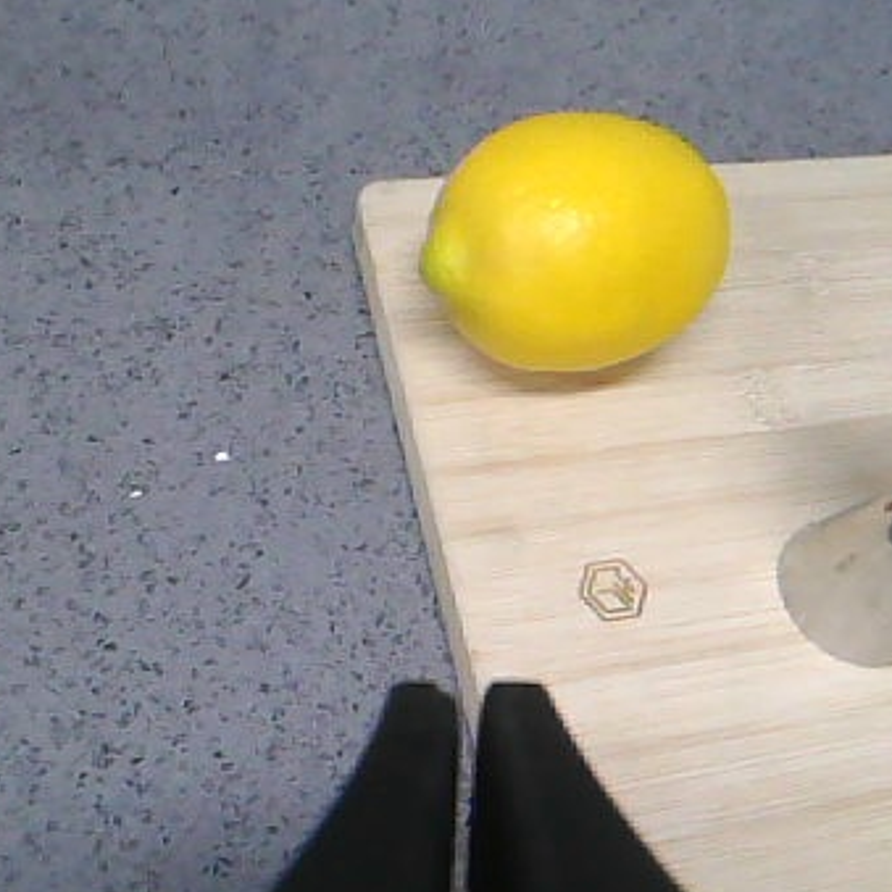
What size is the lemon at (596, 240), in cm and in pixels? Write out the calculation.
Physical span ≈ 7.8 cm
Endpoints: (427, 240), (727, 240)
Apparent span = 727 − 427 = 300 px
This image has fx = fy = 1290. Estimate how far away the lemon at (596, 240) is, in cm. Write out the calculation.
Distance = focal length × physical span / apparent span = 1290 × 7.8 / 300 = 33.5 cm
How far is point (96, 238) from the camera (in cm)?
37.3
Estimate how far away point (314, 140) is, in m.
0.410
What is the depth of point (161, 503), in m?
0.332
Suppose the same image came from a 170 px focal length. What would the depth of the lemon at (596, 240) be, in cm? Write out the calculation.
Distance = focal length × physical span / apparent span = 170 × 7.8 / 300 = 4.4 cm
